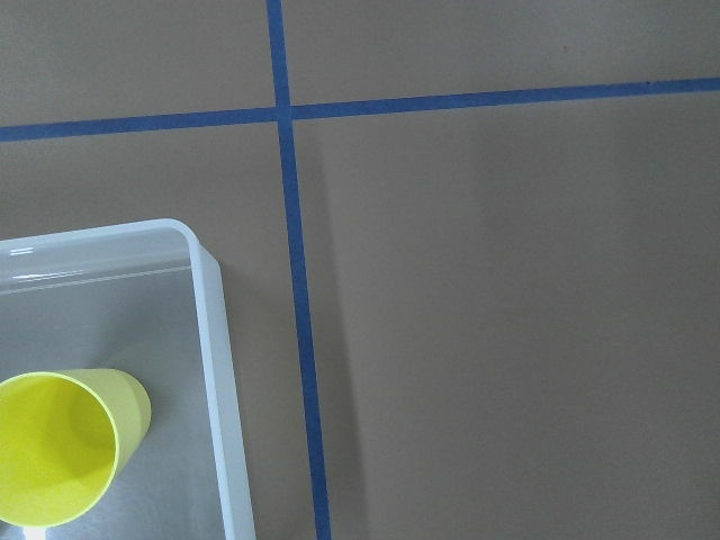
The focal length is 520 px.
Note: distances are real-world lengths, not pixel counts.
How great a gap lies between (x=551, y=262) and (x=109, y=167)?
0.32 meters

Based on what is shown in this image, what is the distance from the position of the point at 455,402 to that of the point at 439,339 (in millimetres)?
46

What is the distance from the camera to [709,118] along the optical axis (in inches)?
15.57

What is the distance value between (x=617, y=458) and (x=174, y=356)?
32.0cm

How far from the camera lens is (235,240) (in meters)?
0.36

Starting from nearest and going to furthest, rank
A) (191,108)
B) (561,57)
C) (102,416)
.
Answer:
(102,416)
(191,108)
(561,57)

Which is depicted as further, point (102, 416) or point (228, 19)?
point (228, 19)

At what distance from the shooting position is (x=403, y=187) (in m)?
0.38

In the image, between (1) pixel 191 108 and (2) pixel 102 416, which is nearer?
(2) pixel 102 416

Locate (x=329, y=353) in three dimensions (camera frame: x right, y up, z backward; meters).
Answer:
(-0.022, -0.057, -0.366)

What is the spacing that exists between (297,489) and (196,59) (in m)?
0.31

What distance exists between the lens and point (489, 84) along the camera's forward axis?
38.7 centimetres

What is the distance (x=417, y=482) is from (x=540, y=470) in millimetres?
88

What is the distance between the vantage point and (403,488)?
36.4 cm

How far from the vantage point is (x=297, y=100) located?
37.4 cm

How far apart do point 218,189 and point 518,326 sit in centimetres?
23.4

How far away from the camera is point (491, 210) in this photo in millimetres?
382

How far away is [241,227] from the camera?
36.6 cm

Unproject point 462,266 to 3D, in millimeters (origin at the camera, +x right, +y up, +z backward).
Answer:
(74, 5, -378)

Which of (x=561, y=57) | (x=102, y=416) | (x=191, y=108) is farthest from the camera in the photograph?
(x=561, y=57)

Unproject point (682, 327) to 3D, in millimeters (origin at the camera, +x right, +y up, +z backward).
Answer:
(239, -41, -388)

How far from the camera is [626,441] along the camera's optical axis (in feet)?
1.24
